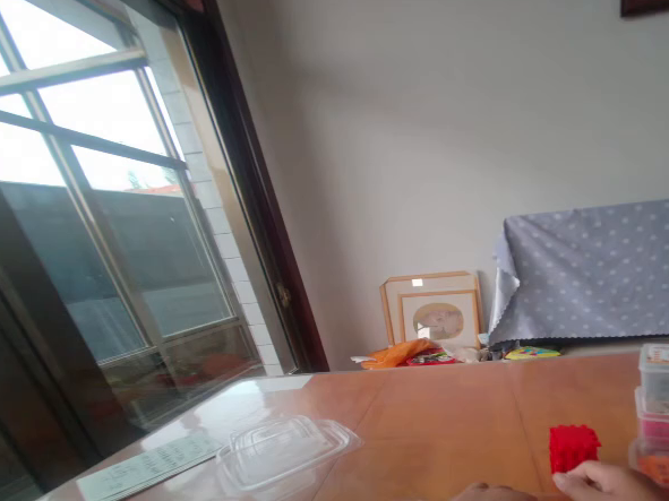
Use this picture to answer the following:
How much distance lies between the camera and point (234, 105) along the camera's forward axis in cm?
167.2

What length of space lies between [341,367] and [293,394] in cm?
123.4

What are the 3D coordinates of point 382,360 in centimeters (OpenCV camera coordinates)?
(19.3, 64.6, 153.4)

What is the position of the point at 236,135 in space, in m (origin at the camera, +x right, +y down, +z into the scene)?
(-0.318, -0.519, 1.667)

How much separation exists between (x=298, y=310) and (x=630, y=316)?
147.4 cm

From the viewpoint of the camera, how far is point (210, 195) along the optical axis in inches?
76.62

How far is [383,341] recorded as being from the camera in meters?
1.865

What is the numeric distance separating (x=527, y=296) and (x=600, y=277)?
0.304 metres

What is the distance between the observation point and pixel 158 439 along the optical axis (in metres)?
0.830

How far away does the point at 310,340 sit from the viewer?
1742 mm

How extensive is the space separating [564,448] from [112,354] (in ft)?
9.078

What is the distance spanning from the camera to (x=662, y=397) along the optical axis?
1.010ft

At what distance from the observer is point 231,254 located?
1.830 metres

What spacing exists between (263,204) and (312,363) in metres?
0.951

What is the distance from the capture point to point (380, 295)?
73.47 inches

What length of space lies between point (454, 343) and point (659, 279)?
93.7 centimetres

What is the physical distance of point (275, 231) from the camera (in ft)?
5.557

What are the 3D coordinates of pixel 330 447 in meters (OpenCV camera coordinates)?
(-0.016, 0.369, 0.467)

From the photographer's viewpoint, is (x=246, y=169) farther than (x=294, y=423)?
Yes
